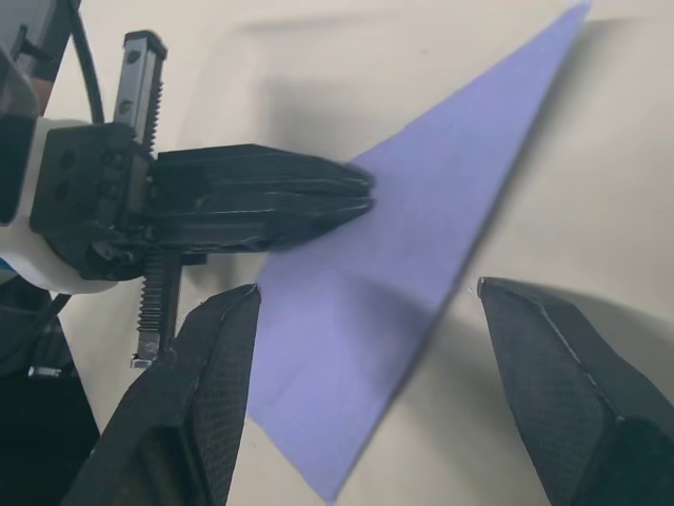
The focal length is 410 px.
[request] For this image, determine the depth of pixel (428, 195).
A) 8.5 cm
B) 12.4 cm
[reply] B
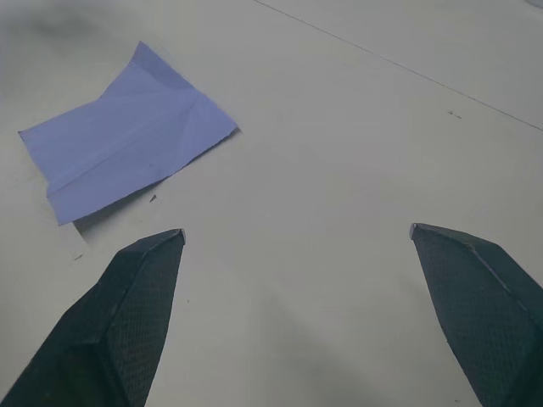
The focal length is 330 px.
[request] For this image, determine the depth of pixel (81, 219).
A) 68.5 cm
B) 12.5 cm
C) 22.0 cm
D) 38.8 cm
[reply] C
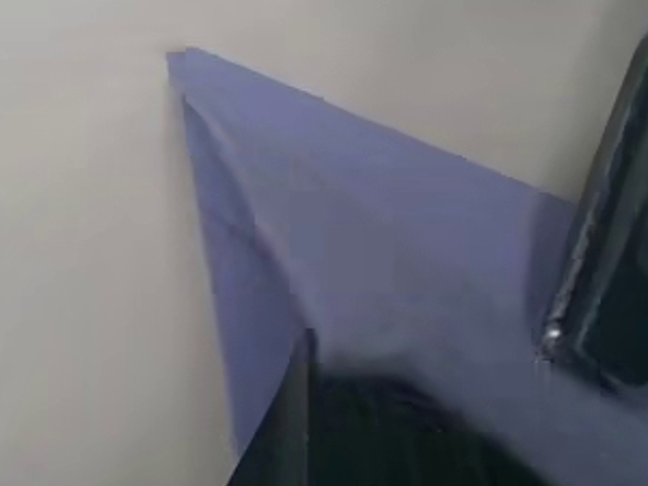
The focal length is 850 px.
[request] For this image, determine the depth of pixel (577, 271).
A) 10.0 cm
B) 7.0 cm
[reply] B
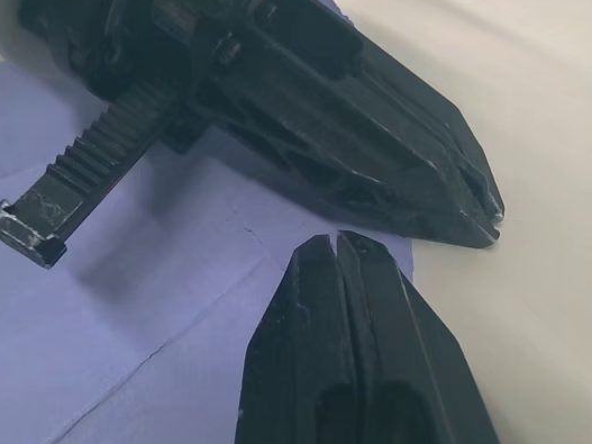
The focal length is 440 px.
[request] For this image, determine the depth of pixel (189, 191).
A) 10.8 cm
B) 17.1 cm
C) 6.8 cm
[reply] A
